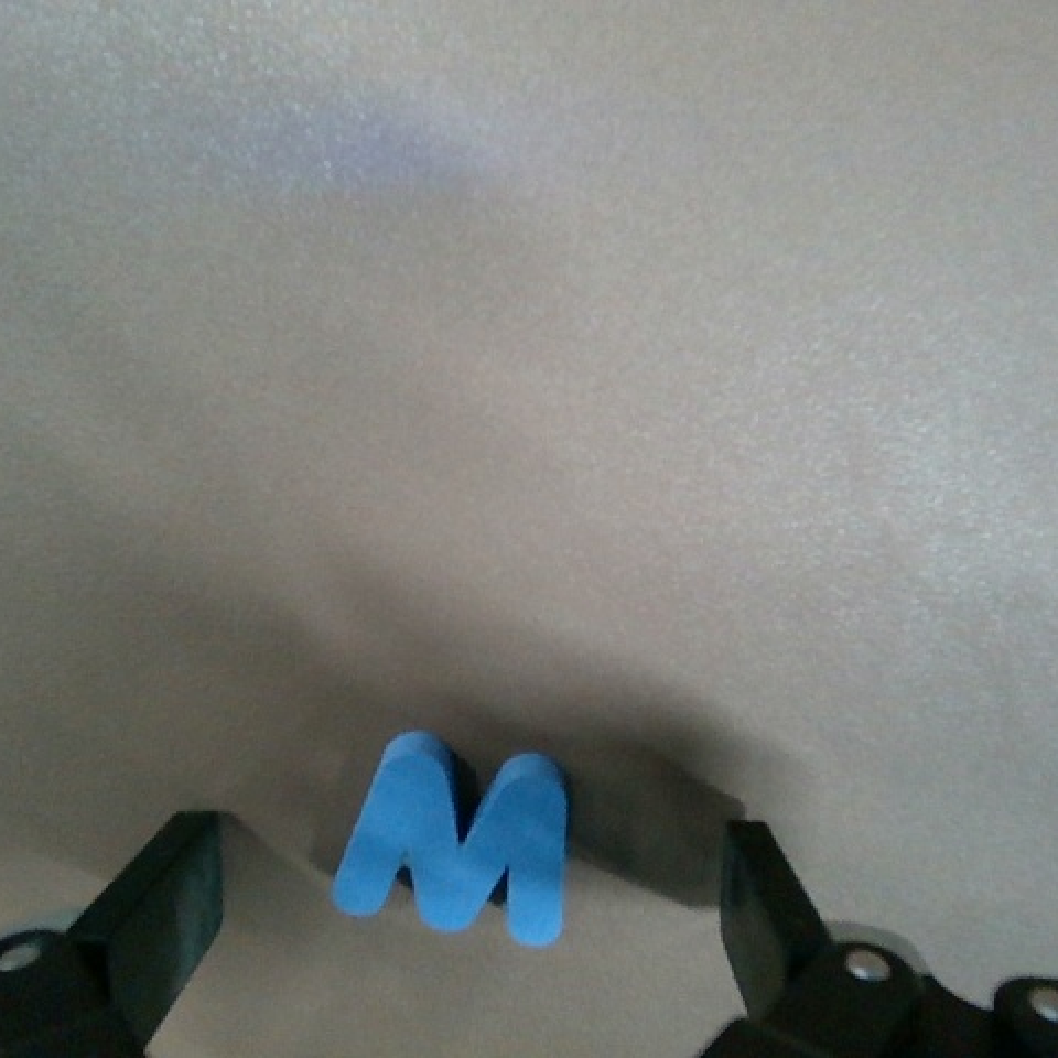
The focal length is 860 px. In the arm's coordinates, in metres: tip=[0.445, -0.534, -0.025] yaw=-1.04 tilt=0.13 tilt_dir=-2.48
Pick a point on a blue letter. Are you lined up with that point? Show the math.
Blue letter: pixel (404, 827)
Going straight down, the gripper lands at: (473, 861)
Gap right in the picture ≈ -0.009 m
Gap up in the picture ≈ 0.022 m
Picture right, in the arm's axes = (cos(yaw), sin(yaw)) = (cos(-1.04), sin(-1.04)) = (0.506, -0.862)
Picture up, in the arm's axes = (-sin(yaw), cos(yaw)) = (0.862, 0.506)
Move = gap right * picture right + gap up * picture up = -0.009 * (0.506, -0.862) + 0.022 * (0.862, 0.506) = (0.014, 0.019) m
Target = tip + move = (0.445, -0.534) + (0.014, 0.019) = (0.459, -0.515) m
Distance to move = sqrt(0.014^2 + 0.019^2) = 0.024 m
Lined up (within 0.02 m)? 0.024 >= 0.02, so no
